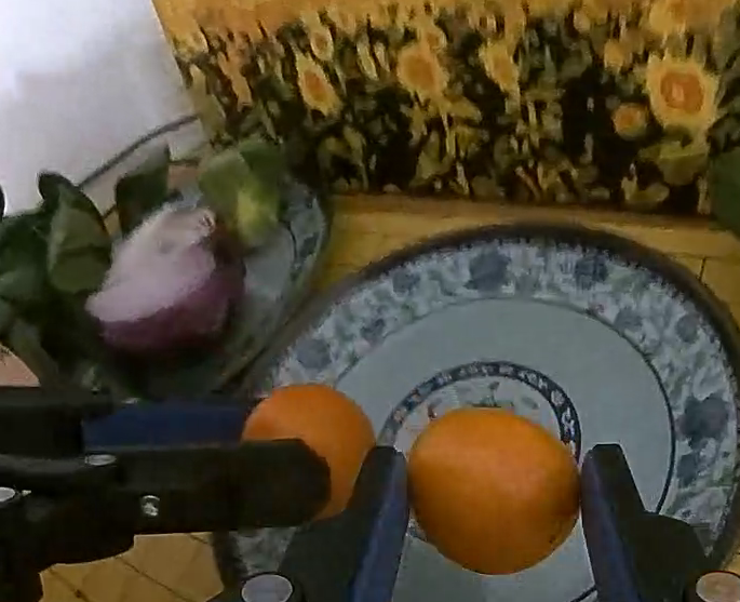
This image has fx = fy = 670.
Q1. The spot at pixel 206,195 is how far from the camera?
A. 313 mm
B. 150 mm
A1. A. 313 mm

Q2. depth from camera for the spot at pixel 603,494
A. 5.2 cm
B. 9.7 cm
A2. B. 9.7 cm

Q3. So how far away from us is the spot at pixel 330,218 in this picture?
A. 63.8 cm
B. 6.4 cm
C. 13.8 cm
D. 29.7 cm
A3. D. 29.7 cm

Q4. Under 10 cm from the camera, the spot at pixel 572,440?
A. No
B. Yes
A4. A. No

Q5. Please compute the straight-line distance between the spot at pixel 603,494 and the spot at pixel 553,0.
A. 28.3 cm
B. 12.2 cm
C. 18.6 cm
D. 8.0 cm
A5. C. 18.6 cm

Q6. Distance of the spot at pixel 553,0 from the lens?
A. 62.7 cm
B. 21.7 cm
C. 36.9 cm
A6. B. 21.7 cm

